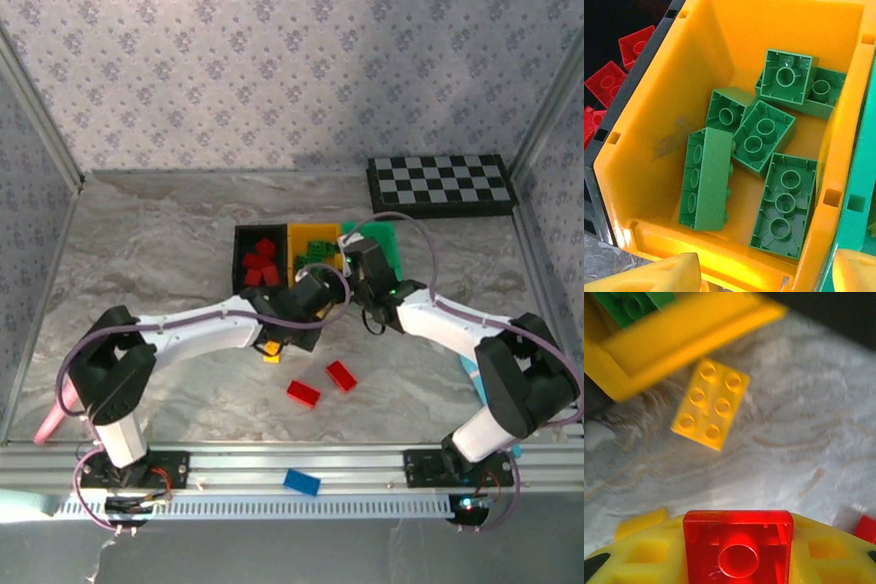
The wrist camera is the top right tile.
Along the tool's pointing axis, how far past the tip is the black bin located at x=586, y=28 (m)? Answer in JSON.
=> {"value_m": 0.184}
Estimate how far the black bin located at x=586, y=28 sits to the left or right of the gripper tips. In m, please. Answer in JSON. Positive means right.
=> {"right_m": -0.152}
